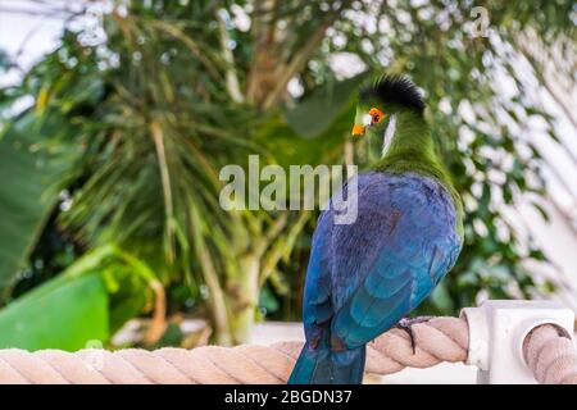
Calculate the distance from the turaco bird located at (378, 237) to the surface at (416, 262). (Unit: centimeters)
~3.6 centimeters

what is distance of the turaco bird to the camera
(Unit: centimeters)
~104.8 centimeters

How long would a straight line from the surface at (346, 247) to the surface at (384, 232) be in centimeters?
~3.3 centimeters

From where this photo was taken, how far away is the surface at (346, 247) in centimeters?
~104.7 centimeters

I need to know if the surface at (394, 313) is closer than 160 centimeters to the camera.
Yes

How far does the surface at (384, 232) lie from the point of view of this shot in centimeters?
~105.0 centimeters

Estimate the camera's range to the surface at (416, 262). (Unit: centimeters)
~104.6 centimeters

